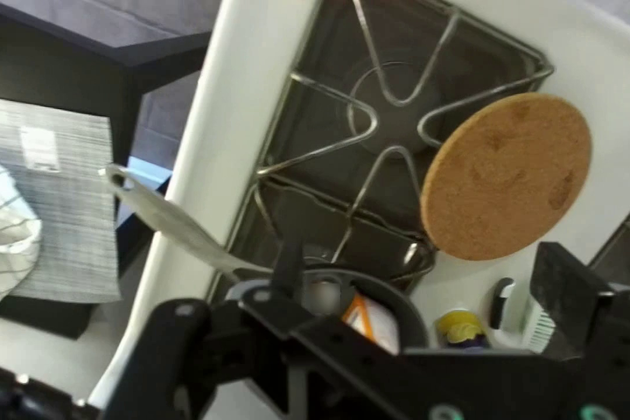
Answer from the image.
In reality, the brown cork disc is 177 millimeters wide.
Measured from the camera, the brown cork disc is 404 millimeters away.
